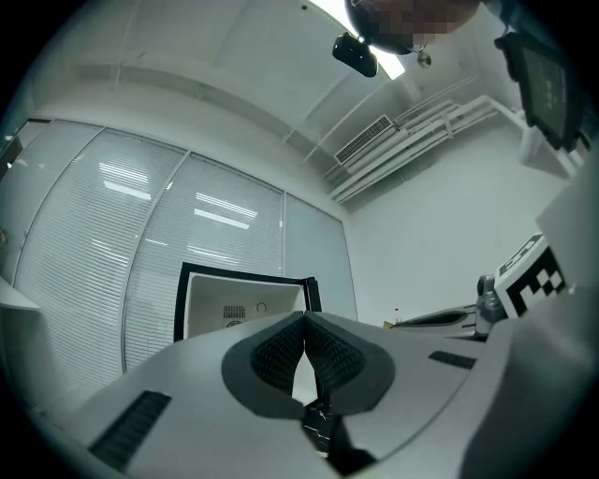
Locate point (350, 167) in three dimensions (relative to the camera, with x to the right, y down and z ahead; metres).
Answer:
(0.683, -1.056, 1.827)

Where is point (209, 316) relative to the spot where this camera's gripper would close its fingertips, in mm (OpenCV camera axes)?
(-342, 215, 306)

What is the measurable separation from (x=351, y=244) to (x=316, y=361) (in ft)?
7.029

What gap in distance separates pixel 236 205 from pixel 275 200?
0.446 m

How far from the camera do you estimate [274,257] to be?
1.202 m

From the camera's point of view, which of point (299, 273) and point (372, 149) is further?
point (372, 149)

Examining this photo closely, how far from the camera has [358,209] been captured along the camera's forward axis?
2311 mm

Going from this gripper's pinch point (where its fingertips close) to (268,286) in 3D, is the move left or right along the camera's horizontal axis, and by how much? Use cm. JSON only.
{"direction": "left", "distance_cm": 12.2}

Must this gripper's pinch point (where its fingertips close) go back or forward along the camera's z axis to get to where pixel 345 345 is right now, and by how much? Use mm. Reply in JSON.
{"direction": "back", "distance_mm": 48}

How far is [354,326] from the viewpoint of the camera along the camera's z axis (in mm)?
78

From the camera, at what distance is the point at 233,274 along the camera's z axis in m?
0.362

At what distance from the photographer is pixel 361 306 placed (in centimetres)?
167.5

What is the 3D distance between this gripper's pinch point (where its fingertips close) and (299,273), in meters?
1.222

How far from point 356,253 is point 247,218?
164.1 cm

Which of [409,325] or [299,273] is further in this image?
[299,273]

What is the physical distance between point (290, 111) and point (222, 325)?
2354mm

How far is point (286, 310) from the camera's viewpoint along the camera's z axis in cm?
53.0

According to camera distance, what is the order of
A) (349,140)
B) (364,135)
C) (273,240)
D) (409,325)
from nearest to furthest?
(409,325) → (273,240) → (364,135) → (349,140)

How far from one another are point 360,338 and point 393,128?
2170 mm

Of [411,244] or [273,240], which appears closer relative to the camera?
[273,240]

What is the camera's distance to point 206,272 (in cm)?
31.1

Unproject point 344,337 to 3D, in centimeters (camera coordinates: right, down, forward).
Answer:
(2.3, 5.3, 6.7)

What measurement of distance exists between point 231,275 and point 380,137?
2.110 meters

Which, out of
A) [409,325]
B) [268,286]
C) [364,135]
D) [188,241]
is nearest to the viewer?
[409,325]

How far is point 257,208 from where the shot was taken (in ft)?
4.202

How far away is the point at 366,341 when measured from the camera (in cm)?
6.0

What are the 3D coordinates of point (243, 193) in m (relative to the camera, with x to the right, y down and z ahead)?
(-0.555, -0.458, 1.236)
